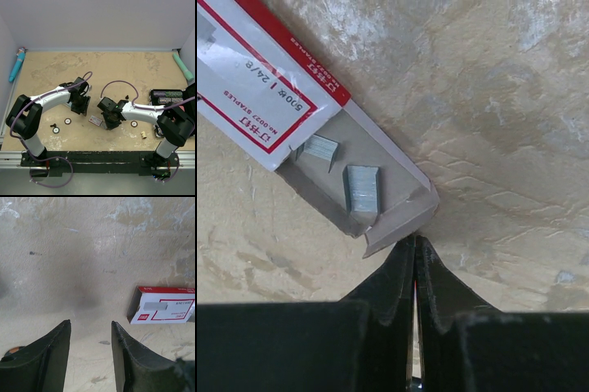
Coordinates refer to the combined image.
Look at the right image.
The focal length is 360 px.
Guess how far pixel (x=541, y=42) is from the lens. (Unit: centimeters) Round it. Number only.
10
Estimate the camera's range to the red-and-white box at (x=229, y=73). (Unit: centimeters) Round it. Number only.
11
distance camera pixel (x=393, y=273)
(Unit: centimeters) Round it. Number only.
10
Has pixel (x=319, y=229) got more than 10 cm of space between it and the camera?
Yes
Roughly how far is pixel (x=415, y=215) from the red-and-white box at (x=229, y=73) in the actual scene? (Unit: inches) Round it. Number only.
3
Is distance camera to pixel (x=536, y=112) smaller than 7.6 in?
Yes
